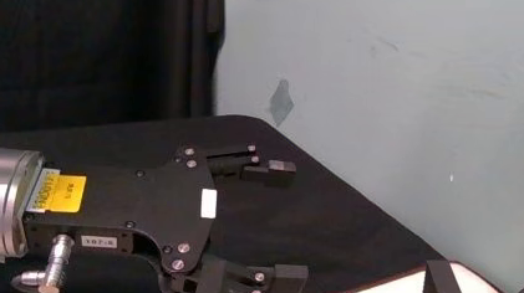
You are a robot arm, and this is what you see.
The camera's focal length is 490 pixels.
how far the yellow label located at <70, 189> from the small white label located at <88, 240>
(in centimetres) 3.0
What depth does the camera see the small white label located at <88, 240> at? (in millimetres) 255
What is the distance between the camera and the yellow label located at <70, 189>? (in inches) 10.4
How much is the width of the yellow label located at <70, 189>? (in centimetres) 1.5
